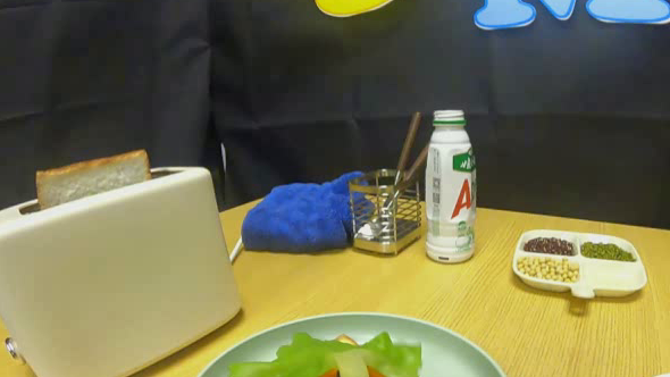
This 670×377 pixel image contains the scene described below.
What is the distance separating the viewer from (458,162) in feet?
1.36

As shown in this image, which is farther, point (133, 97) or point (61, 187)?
point (133, 97)

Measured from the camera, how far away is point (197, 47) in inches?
41.71

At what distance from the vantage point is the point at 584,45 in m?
0.46

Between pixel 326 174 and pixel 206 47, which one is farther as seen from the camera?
pixel 206 47

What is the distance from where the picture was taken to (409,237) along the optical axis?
0.51 metres

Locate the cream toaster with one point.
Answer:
[105, 279]

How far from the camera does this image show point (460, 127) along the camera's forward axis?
0.41 m

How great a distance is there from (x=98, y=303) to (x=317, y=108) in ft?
2.32

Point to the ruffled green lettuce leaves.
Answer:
[309, 361]

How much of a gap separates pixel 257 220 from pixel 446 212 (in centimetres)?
27.2

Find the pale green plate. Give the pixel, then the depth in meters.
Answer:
(478, 371), 0.221 meters

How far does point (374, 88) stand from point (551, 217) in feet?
1.48

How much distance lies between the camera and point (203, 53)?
108.1cm

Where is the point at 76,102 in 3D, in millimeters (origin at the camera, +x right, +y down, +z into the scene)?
(-715, -294, 825)

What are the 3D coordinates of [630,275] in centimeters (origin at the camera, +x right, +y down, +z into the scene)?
(33.7, 10.3, 31.4)

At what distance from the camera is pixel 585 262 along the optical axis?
0.36 m

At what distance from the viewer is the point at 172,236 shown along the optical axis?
283mm

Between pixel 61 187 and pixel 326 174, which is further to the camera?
pixel 326 174

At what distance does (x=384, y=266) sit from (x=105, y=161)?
350 mm
